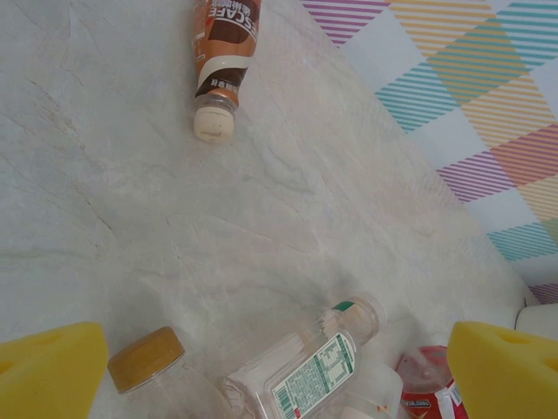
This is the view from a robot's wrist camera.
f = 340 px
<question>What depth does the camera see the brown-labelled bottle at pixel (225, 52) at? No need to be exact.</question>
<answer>278 millimetres.</answer>
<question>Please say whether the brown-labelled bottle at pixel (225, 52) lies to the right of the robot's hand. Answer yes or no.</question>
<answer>No.</answer>
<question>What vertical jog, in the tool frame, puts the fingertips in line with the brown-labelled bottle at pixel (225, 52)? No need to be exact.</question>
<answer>66 millimetres up.</answer>
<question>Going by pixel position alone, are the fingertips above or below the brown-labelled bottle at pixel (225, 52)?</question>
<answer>Below.</answer>
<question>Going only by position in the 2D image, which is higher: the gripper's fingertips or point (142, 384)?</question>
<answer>The gripper's fingertips.</answer>
